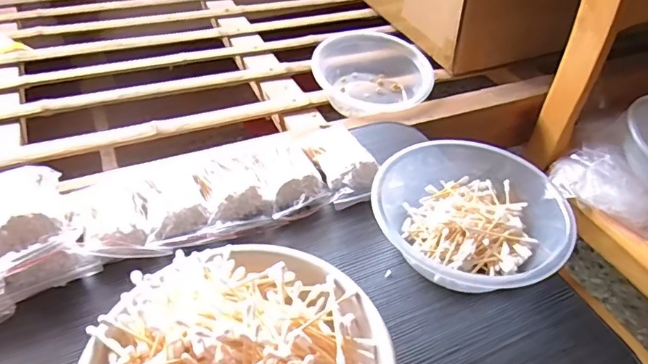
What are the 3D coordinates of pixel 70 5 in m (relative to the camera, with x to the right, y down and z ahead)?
(-0.470, -0.328, 0.920)

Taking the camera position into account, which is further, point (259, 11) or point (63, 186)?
point (259, 11)

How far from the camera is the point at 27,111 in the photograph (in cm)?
66.3

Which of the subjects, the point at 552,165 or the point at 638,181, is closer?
the point at 638,181

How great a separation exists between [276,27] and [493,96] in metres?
0.419

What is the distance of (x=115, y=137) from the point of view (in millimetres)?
622

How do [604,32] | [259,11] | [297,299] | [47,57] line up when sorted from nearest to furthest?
[297,299] < [604,32] < [47,57] < [259,11]

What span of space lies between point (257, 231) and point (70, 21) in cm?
66.1

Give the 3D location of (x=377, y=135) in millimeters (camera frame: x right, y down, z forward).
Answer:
(66, -58, 607)

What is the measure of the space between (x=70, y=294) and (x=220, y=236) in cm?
13.4

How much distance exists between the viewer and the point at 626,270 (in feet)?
2.009

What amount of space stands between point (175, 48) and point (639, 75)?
830mm

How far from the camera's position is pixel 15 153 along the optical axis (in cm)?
59.4

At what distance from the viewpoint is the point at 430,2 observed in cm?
76.3

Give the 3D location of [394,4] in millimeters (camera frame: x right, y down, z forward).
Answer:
(124, -313, 866)

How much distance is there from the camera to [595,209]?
0.613 m

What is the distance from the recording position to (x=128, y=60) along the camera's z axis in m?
0.804

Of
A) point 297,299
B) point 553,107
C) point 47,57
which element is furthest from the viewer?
point 47,57

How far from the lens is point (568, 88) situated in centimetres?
62.2

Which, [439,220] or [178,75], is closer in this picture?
[439,220]

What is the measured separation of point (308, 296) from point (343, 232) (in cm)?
14.0

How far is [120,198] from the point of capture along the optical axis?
0.457 m

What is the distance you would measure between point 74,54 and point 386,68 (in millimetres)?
499
